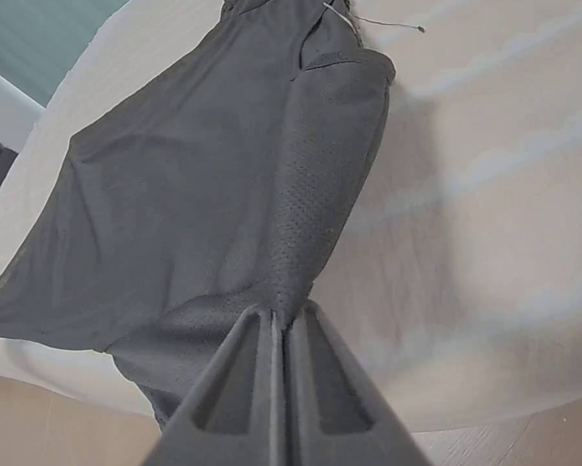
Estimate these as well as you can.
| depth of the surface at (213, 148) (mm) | 291 |
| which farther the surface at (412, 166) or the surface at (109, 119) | surface at (109, 119) |
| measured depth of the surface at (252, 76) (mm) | 303 |
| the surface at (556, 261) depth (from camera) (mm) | 140 |
